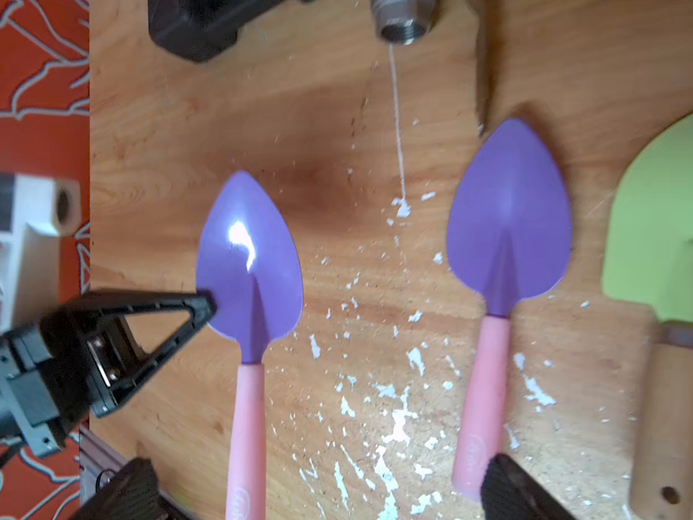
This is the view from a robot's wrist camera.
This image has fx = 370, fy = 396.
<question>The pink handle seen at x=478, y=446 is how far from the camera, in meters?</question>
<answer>0.223 meters</answer>
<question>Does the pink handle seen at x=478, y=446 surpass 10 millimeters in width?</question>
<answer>yes</answer>
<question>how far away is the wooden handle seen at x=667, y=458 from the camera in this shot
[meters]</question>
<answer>0.174 meters</answer>
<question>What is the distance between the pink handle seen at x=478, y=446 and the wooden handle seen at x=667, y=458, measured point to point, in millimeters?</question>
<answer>85 millimeters</answer>
